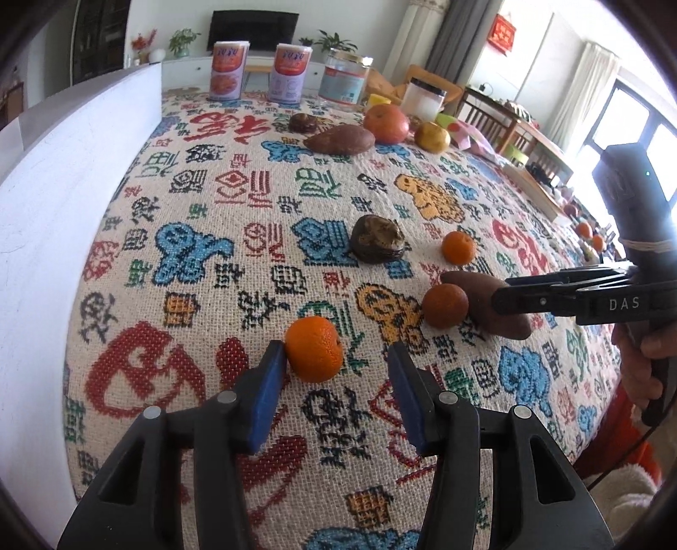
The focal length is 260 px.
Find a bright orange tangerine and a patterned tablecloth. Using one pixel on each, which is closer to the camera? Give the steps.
Bright orange tangerine: pixel (314, 346), depth ~ 11.2 cm
Patterned tablecloth: pixel (211, 236), depth ~ 17.0 cm
Compare the depths: 11.2 < 17.0
Closer: bright orange tangerine
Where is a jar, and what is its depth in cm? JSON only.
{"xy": [345, 80], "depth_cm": 38.6}
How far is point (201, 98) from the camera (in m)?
0.361
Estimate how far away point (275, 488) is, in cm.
9.0
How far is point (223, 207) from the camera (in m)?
0.190
